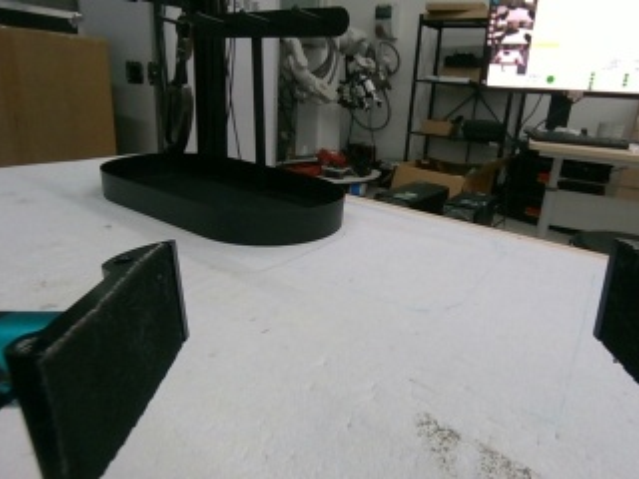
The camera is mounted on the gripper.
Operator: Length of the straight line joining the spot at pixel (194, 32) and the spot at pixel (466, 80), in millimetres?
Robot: 2733mm
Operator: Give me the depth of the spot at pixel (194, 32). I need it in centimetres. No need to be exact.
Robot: 48cm
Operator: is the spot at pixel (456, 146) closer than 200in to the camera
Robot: yes
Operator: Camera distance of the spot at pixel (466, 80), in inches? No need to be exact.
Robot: 112in
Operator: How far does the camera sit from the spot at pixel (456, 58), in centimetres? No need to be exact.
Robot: 293cm
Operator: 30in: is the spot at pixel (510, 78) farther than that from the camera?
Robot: yes
